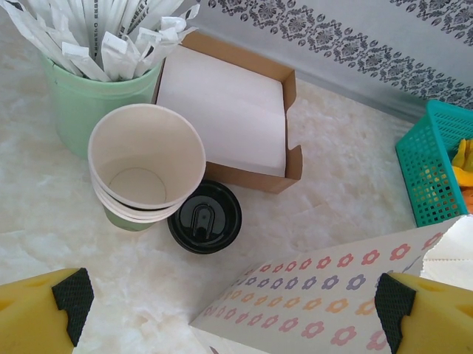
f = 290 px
Query: In comparison to the napkin box at column 197, row 42, how is the flowered bag at column 307, row 304 placed relative to the camera: closer or farther?
Result: closer
Query: Is the black lid positioned on the right or on the left of the flowered bag at column 307, row 304, as seen in the image?
Result: left
Query: After a forward step of 60 cm, would the gripper's fingertips sit beyond the black lid?
Result: yes
Query: In the camera view, which horizontal direction from the gripper is the napkin box at column 197, row 42 in?
Result: left
